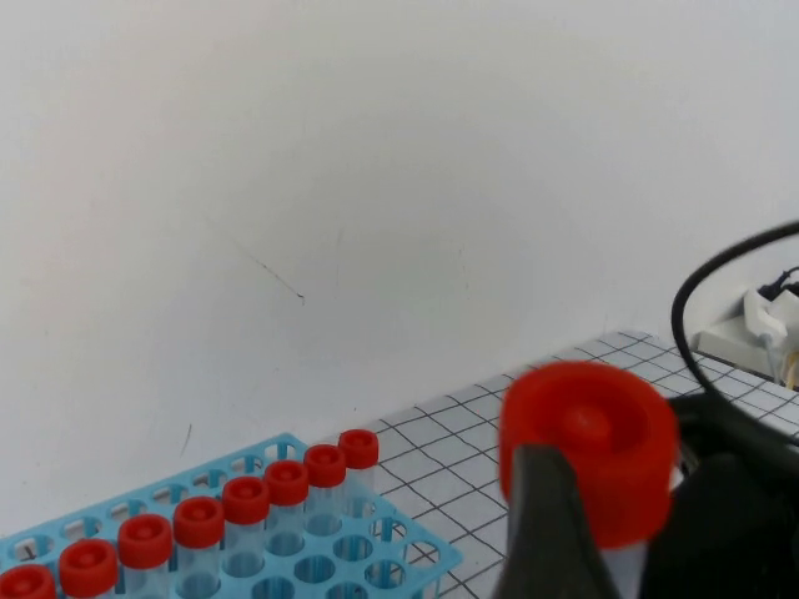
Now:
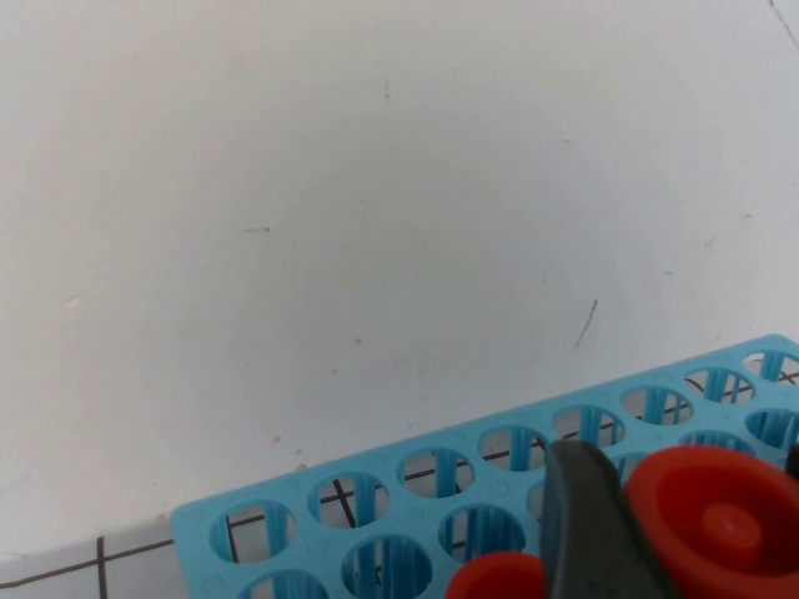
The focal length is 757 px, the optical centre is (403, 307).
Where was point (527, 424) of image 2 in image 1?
[132, 498]
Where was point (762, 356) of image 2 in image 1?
[276, 446]
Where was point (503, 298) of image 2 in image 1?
[127, 427]
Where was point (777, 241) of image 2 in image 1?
[297, 377]
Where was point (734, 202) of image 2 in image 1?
[265, 360]
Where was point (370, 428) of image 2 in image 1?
[44, 515]
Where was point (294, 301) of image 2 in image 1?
out of view
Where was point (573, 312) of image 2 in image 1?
[175, 430]
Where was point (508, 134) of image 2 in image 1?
[118, 340]
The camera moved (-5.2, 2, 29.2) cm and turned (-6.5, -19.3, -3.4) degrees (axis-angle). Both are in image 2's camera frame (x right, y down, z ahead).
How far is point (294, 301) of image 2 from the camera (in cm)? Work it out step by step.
In image 1: out of view, so can't triangulate
Depth by eye ≈ 30.2 cm
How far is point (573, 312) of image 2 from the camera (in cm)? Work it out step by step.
In image 1: (175, 430)
Lens distortion: small
With the camera's turn undone = (175, 430) rotated by (6.5, 19.3, 3.4) degrees = (434, 333)
Shift in x = 434 - 573 = -139 px
Pixels from centre = 434 - 403 = 31 px
Depth = (focal length · move right - pixels from centre · move ahead) / shift = (757 · (-5.2) - 31 · 29.2) / (-139) = (-3936.4 - 905.2) / (-139) = -4841.6 / (-139) = 34.8 cm
